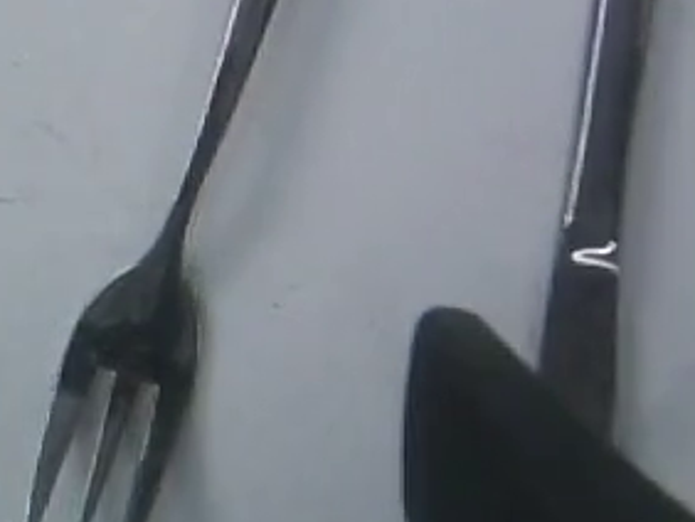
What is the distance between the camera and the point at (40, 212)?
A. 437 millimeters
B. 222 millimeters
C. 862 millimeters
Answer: B
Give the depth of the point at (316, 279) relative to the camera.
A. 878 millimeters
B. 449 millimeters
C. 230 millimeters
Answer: C
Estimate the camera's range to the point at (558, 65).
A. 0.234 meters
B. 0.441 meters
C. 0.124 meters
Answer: A
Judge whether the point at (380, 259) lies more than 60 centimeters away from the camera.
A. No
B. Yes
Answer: A
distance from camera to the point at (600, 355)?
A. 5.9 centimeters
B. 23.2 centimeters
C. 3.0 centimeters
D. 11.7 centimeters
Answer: B
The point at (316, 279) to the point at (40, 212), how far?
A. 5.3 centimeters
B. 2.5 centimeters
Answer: A
